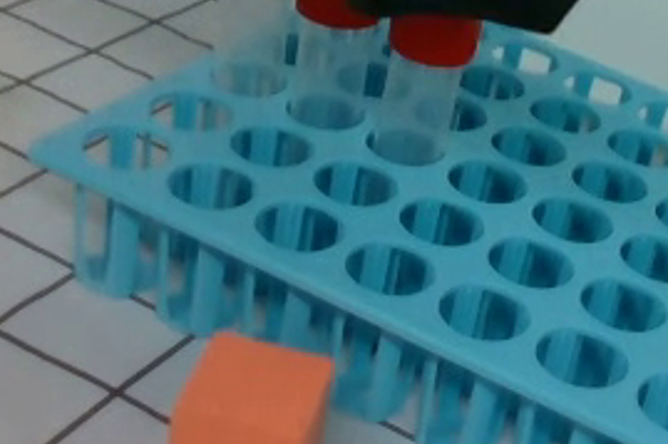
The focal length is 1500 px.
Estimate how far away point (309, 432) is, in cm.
40.2
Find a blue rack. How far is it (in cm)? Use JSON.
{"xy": [631, 286], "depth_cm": 46.1}
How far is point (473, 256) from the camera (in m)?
0.457
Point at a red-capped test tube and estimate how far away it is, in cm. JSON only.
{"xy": [433, 45], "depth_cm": 47.5}
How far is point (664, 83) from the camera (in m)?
0.669
